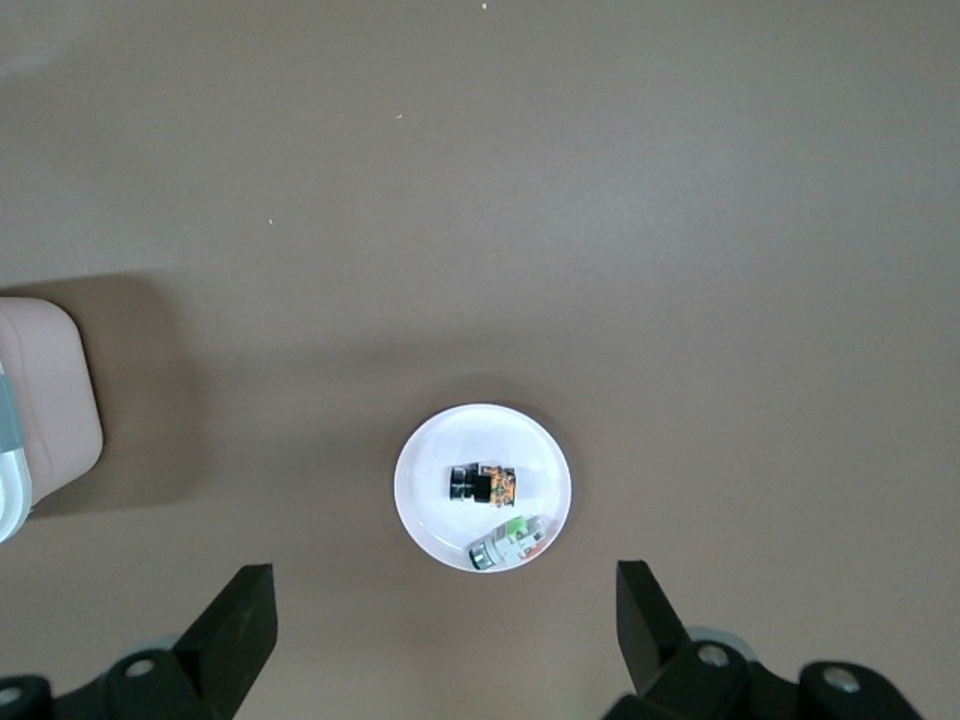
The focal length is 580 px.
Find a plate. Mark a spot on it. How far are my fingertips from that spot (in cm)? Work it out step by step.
Where the fingertips would meet: at (445, 573), depth: about 16.4 cm
Plate: at (468, 434), depth: about 60.7 cm
Ahead = object depth - fingertip depth = 60.7 - 16.4 = 44.3 cm
Right of the fingertips: about -0.4 cm
Down from the fingertips: about 1.5 cm
Straight-line distance = sqrt(ahead^2 + right^2 + down^2) = sqrt(44.3^2 + (-0.4)^2 + 1.5^2) = 44.3 cm
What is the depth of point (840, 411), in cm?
58.3
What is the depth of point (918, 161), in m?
0.54
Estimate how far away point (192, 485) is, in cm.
64.1
